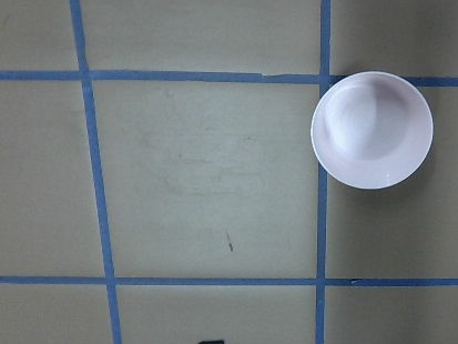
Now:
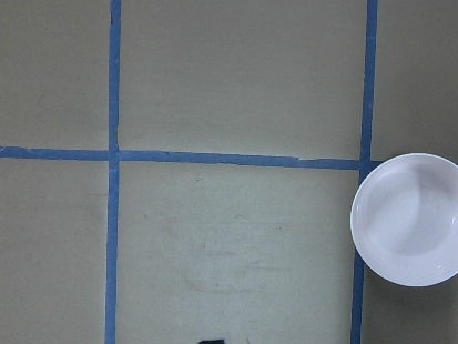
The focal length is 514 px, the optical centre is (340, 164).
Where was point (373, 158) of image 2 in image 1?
[332, 72]
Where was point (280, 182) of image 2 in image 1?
[245, 97]
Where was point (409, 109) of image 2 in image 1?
[366, 24]
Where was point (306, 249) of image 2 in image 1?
[274, 156]
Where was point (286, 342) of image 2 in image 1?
[260, 235]
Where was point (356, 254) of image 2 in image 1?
[318, 162]
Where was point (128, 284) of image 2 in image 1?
[114, 191]
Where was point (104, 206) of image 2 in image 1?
[83, 123]
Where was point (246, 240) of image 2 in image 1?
[218, 149]
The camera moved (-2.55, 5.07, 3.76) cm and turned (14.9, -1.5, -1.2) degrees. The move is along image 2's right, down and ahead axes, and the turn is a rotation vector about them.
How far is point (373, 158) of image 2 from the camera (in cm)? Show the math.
Match in image 1: (332, 72)
Lens distortion: small
Corrected for the turn = (332, 72) rotated by (-14.9, 1.5, 1.2) degrees = (346, 207)
Shift in y = 207 - 158 = 49 px
Pixels from centre = 207 - 164 = 43 px
Depth = (focal length * move down - pixels from centre * move ahead) / shift = (514 * 5.07 - 43 * 3.76) / 49 = (2605.98 - 161.68) / 49 = 2444.3 / 49 = 49.9 cm
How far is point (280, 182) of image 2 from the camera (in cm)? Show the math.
Match in image 1: (245, 97)
Lens distortion: small
Corrected for the turn = (245, 97) rotated by (-14.9, 1.5, 1.2) degrees = (259, 230)
Shift in y = 230 - 182 = 48 px
Pixels from centre = 230 - 164 = 66 px
Depth = (focal length * move down - pixels from centre * move ahead) / shift = (514 * 5.07 - 66 * 3.76) / 48 = (2605.98 - 248.16) / 48 = 2357.82 / 48 = 49.1 cm
